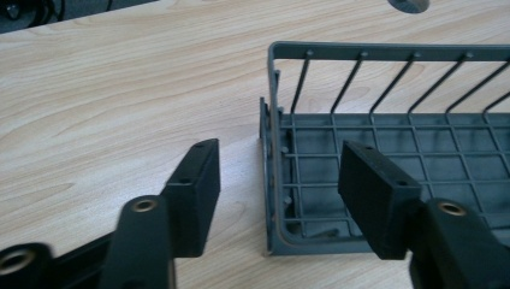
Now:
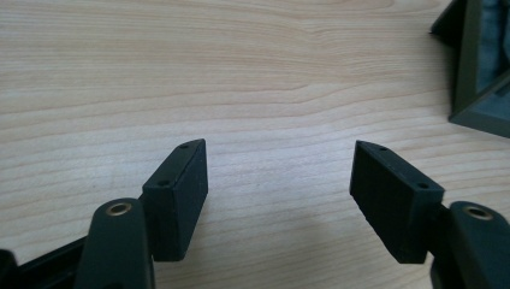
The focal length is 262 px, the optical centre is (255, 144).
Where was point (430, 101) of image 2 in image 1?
out of view
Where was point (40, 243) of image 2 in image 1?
out of view
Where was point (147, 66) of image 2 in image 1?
out of view
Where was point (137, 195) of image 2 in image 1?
on the gripper
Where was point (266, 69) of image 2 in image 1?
out of view
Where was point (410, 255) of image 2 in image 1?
on the gripper
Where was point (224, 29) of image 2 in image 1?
out of view
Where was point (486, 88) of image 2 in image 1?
out of view
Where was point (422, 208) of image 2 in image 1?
on the gripper
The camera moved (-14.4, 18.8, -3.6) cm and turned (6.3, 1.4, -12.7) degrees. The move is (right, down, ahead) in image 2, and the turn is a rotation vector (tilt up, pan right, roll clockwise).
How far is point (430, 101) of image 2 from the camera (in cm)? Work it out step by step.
In image 1: out of view, so can't triangulate
Depth ≈ 17.2 cm
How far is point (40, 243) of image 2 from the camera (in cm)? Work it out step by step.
In image 1: out of view, so can't triangulate
Depth ≈ 9.9 cm
